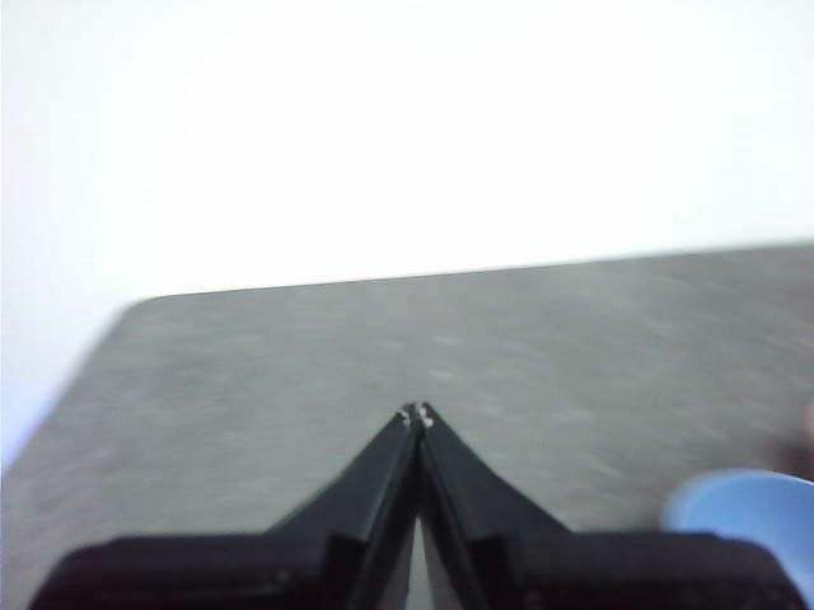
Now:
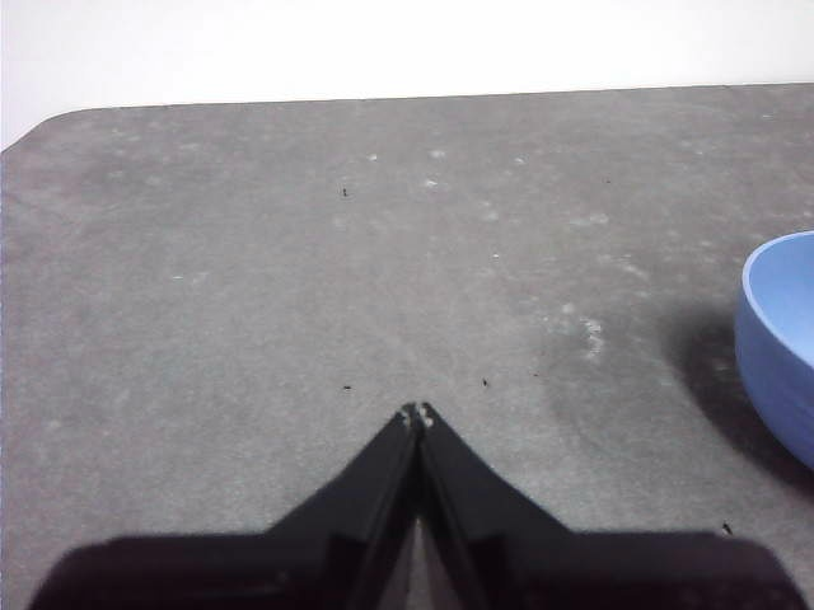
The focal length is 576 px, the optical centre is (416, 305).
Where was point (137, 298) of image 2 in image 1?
[213, 504]
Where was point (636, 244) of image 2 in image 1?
[606, 438]
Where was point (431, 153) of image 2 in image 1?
[440, 338]
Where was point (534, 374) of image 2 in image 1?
hidden
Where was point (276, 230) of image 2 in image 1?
[316, 429]
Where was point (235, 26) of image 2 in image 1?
[278, 228]
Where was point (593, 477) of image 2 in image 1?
out of view
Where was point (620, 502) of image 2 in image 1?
out of view
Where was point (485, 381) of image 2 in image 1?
hidden
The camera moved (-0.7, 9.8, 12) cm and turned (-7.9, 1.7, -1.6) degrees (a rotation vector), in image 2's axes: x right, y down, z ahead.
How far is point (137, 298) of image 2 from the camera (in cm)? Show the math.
Match in image 1: (213, 504)
Lens distortion: small
With the camera's turn undone = (213, 504) rotated by (7.9, -1.7, 1.6) degrees = (197, 415)
Parallax in y = 415 − 298 = 117 px
Pixels from centre = 415 − 305 = 110 px
Depth = (focal length × move down − pixels from centre × move ahead) ÷ parallax = (576 × 9.8 − 110 × 12) ÷ 117 = (5644.8 − 1320) ÷ 117 = 4324.8 ÷ 117 = 37.0 cm
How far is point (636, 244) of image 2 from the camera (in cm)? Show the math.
Match in image 1: (606, 438)
Lens distortion: small
With the camera's turn undone = (606, 438) rotated by (7.9, -1.7, 1.6) degrees = (581, 360)
Parallax in y = 360 − 244 = 116 px
Pixels from centre = 360 − 305 = 55 px
Depth = (focal length × move down − pixels from centre × move ahead) ÷ parallax = (576 × 9.8 − 55 × 12) ÷ 116 = (5644.8 − 660) ÷ 116 = 4984.8 ÷ 116 = 43.0 cm
